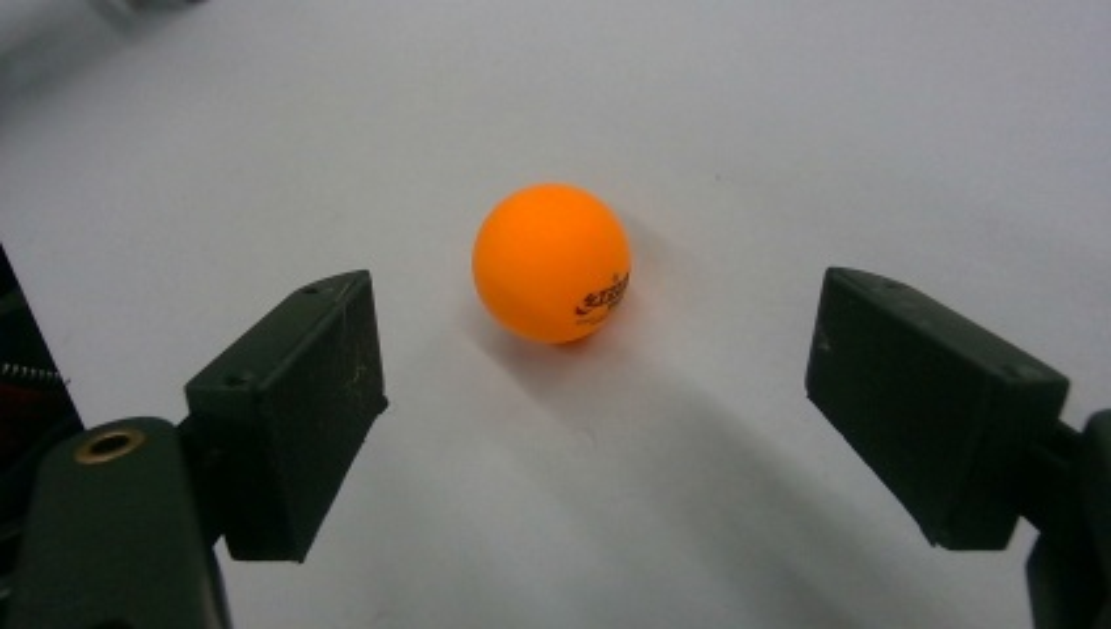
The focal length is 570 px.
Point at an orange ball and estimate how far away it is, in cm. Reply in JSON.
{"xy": [548, 260], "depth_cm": 12.6}
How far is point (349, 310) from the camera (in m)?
0.090
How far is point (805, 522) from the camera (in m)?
0.119
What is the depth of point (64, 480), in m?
0.060
